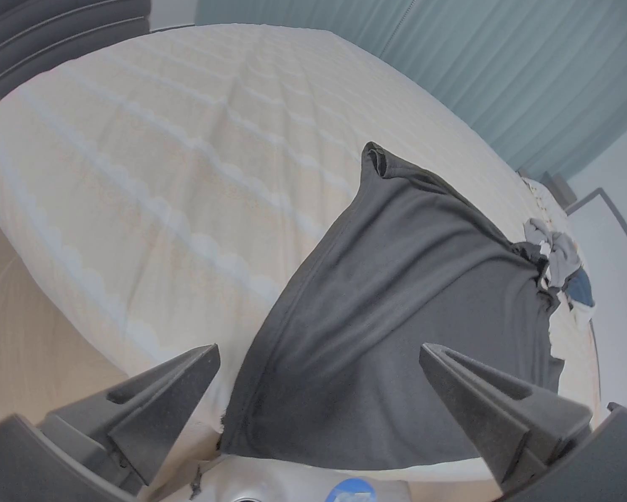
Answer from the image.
Input: How far away from the viewer does point 227,288 sit (m)? Digits only.
Output: 0.145
Input: Give me the depth of point 380,432. Report lengths in m. Digits only.
Output: 0.133
Input: what depth is point 217,304 at
Report lengths in m. Digits only.
Output: 0.138
